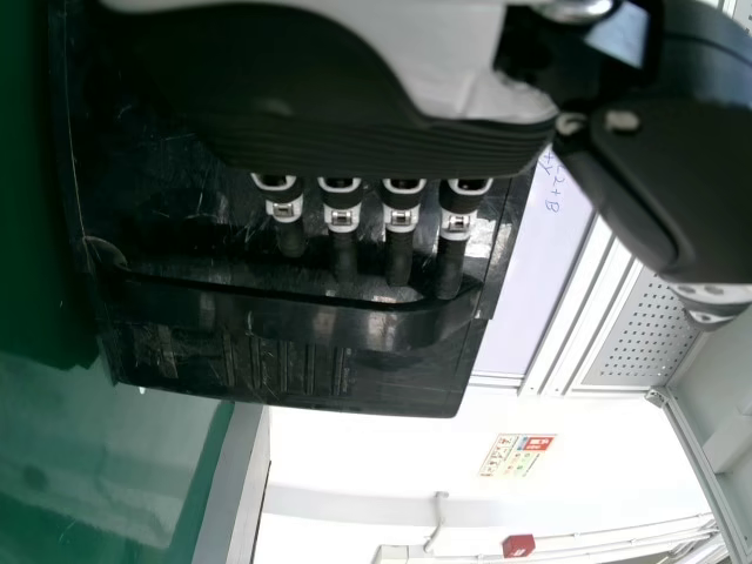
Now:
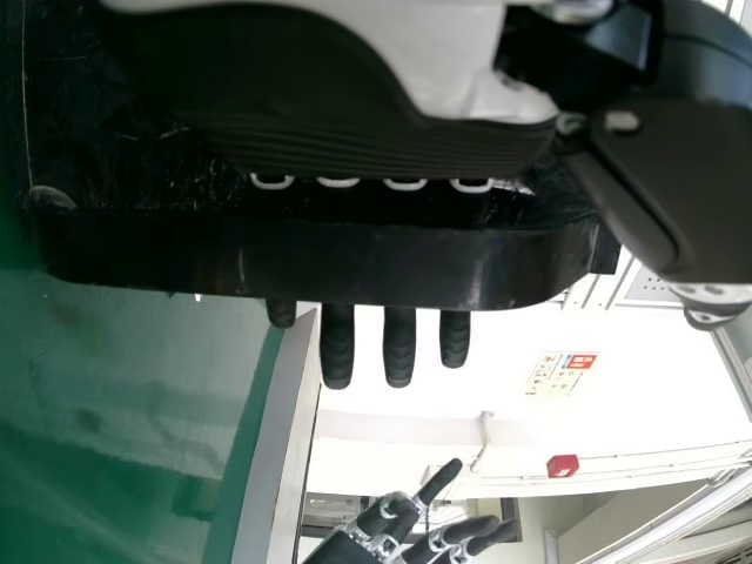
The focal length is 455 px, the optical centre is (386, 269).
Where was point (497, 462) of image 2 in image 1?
[451, 542]
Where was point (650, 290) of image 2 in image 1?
[607, 376]
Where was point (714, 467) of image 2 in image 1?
[674, 540]
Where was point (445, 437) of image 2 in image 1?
[398, 517]
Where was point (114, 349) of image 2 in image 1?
[58, 433]
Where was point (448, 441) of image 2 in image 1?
[401, 521]
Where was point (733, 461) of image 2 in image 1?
[693, 533]
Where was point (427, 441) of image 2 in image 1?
[379, 519]
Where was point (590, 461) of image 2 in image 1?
[547, 540]
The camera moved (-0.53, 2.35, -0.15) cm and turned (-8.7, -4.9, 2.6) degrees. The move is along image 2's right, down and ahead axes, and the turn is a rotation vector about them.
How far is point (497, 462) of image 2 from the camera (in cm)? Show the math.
Same point in image 1: (451, 542)
Lens distortion: too large to triangulate
Estimated depth ≈ 124.8 cm
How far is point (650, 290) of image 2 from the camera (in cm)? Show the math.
Same point in image 1: (607, 376)
Lens distortion: too large to triangulate
Estimated depth ≈ 82.0 cm
